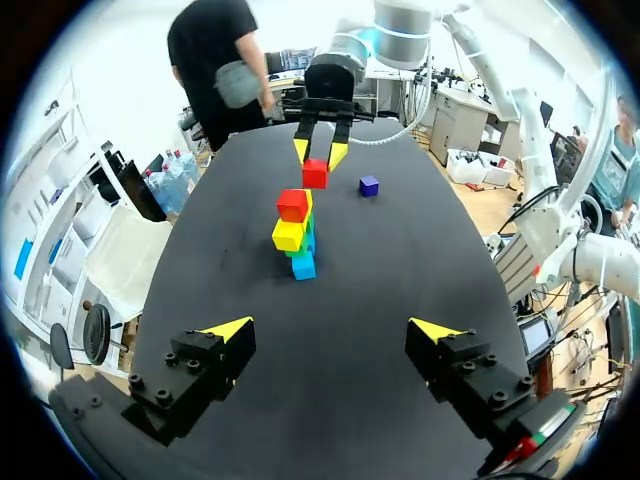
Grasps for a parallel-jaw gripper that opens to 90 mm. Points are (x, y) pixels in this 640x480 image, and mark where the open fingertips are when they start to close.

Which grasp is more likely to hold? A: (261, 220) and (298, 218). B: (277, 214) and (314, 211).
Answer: B

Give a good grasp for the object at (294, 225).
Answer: [[276, 214], [316, 211]]

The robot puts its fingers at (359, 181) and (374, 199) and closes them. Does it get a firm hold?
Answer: Yes

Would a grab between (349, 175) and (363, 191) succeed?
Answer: No

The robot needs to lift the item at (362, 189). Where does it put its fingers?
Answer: [[357, 181], [380, 199]]

